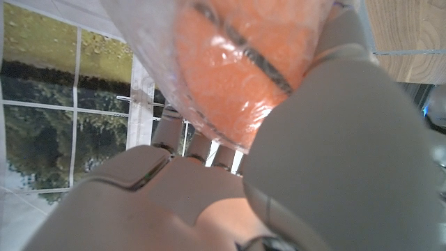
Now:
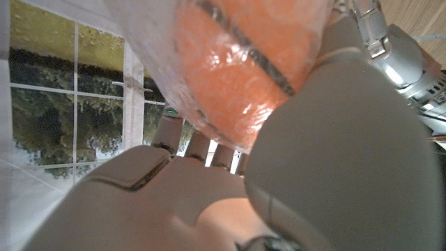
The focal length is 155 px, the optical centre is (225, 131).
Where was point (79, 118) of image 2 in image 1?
[78, 138]
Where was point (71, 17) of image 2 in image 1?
[73, 22]
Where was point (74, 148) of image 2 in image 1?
[71, 171]
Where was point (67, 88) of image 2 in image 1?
[65, 104]
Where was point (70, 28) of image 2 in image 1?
[71, 35]
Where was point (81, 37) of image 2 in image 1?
[84, 45]
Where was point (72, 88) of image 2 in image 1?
[71, 105]
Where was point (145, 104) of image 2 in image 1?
[154, 121]
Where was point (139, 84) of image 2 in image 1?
[149, 98]
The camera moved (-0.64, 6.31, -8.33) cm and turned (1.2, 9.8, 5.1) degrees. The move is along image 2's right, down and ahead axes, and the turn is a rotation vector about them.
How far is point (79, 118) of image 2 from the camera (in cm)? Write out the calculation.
In image 1: (78, 138)
Lens distortion: small
With the camera's turn undone = (78, 138) rotated by (-1.2, -9.8, -5.1) degrees = (19, 160)
Disparity in x = 19 - 79 = -60 px
Pixels from centre = 19 - 225 = -206 px
Depth = (focal length * move right - pixels from centre * move ahead) / disparity = (155 * (-0.64) - (-206) * (-8.33)) / (-60) = (-99.2 - 1715.98) / (-60) = -1815.18 / (-60) = 30.3 cm
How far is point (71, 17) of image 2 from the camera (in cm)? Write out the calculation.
In image 1: (73, 22)
Lens distortion: small, but non-square pixels can throw off triangulation
Depth by eye ≈ 28.4 cm
